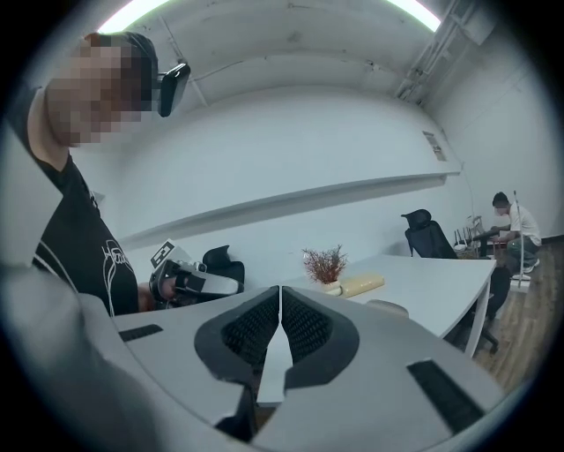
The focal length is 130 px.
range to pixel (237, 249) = 1165 mm
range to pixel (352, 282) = 613 mm
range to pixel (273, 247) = 1159 mm
